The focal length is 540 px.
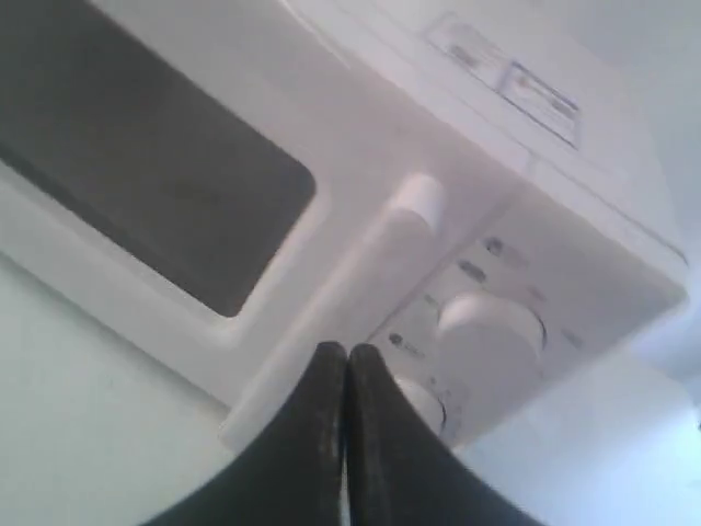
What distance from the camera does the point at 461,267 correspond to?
23.0cm

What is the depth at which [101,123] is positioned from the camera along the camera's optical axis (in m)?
0.295

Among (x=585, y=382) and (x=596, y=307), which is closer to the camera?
(x=596, y=307)

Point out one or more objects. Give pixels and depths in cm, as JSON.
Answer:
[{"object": "handle", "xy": [362, 278], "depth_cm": 23.8}]

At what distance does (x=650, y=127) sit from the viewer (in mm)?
599

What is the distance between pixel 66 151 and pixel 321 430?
297mm

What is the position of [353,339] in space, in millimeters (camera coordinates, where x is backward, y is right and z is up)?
(-273, 2, -50)

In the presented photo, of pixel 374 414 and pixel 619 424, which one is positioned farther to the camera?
pixel 619 424

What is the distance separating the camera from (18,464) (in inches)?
11.93

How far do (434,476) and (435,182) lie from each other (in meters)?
0.154

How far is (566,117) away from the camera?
0.910 feet

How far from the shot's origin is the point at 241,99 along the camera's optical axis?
23.3 cm

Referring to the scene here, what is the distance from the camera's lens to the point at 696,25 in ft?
1.750

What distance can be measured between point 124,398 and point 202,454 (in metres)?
0.062

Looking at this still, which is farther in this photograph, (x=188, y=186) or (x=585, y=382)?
(x=585, y=382)

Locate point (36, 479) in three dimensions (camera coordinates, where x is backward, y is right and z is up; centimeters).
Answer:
(-30.2, -17.3, -13.2)

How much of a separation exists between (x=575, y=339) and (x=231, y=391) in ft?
0.692

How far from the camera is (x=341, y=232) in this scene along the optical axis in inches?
9.52
